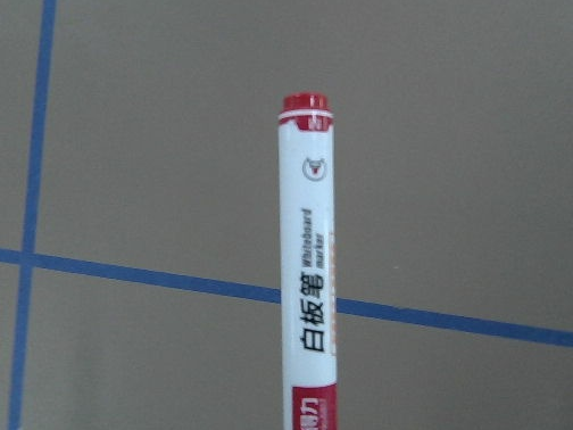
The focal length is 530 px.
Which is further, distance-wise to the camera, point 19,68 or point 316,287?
point 19,68

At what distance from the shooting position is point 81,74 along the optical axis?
0.374 m

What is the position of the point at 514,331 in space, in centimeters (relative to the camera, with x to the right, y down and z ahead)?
(14.6, 7.5, 34.3)

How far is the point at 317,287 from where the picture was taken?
0.131 metres

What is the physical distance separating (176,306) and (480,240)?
8.30 inches

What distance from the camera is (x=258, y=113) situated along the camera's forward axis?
0.359m

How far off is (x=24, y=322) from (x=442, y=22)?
36.2cm

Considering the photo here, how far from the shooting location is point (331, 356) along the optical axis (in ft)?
0.436

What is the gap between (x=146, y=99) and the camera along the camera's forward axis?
36.9cm

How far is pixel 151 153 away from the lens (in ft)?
1.215

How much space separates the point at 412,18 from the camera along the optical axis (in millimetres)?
345

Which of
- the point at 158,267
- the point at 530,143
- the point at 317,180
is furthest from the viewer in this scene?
the point at 158,267

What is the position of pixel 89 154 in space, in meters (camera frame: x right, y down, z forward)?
(-0.142, -0.044, 0.376)

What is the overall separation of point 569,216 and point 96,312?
0.327 m

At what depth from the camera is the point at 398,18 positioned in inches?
13.62

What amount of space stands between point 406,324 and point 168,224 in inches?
6.95

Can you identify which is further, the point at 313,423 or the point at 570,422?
the point at 570,422

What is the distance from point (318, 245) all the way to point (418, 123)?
239 millimetres

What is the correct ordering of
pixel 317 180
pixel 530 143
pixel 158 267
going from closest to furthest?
pixel 317 180
pixel 530 143
pixel 158 267

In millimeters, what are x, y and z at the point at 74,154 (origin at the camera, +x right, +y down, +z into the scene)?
(-153, -44, 377)

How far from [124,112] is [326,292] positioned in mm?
285

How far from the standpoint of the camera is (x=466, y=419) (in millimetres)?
350

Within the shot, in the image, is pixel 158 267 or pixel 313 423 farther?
pixel 158 267
